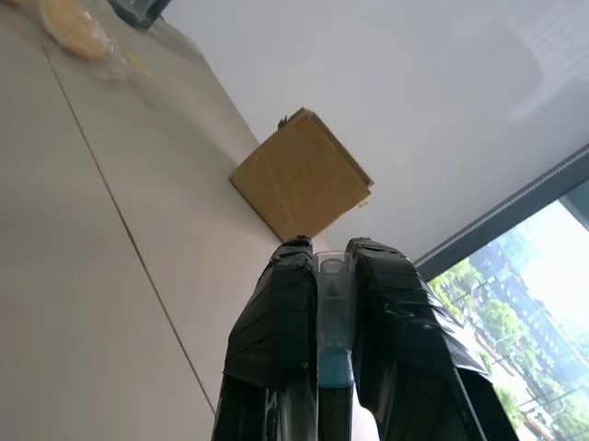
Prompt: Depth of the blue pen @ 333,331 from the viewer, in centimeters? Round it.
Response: It's roughly 8 cm from the lens.

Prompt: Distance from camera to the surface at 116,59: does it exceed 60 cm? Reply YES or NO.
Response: NO.

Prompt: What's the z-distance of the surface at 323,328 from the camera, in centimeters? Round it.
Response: 8 cm, roughly.

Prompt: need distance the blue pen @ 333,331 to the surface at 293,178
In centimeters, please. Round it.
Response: 41 cm

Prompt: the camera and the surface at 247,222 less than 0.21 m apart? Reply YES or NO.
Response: NO.

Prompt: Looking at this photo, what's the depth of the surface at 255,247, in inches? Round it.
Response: It's roughly 18 in from the lens.

